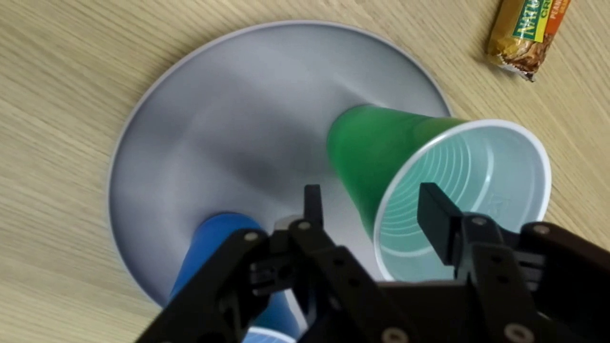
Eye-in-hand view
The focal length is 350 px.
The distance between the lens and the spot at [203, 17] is 211 mm.
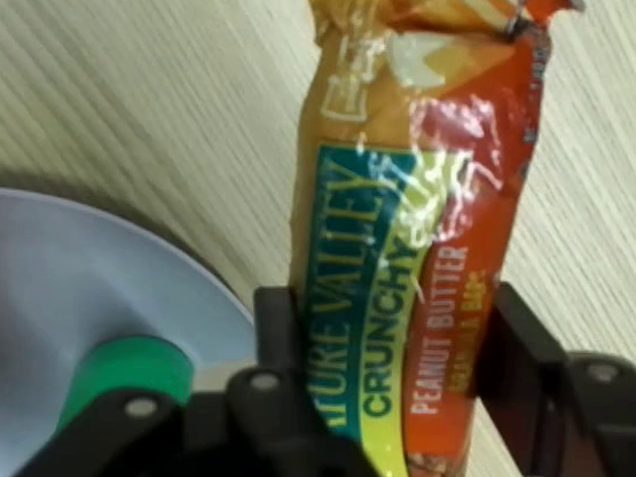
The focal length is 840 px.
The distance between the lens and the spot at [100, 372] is 332 mm.
